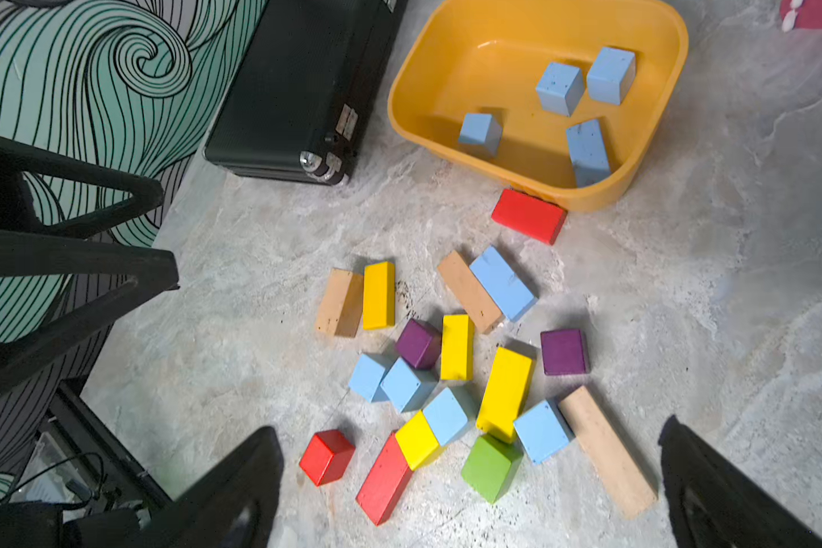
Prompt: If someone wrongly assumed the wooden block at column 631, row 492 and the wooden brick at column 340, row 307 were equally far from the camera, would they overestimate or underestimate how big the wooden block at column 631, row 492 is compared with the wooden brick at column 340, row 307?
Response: overestimate

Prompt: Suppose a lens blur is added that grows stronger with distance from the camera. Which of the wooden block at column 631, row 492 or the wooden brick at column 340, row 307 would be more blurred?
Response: the wooden brick

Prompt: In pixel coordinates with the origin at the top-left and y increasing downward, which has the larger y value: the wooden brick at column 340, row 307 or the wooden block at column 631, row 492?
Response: the wooden block

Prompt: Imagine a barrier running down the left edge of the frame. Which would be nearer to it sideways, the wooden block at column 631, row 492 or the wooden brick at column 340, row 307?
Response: the wooden brick

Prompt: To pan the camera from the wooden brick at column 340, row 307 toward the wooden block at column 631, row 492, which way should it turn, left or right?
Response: right

